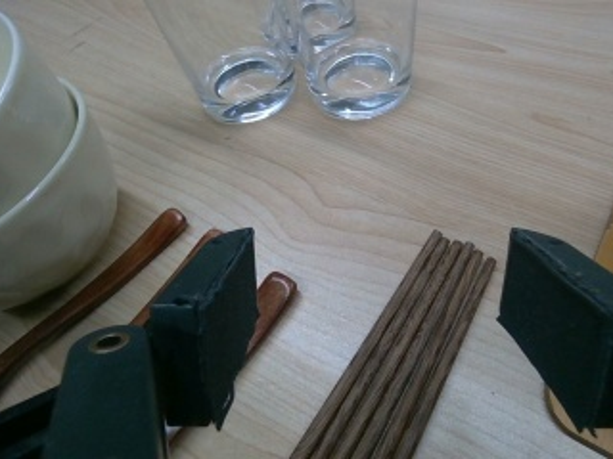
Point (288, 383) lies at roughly 16.8 centimeters from the camera.
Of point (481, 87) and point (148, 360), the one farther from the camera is point (481, 87).
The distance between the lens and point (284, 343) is 17.8 centimeters.
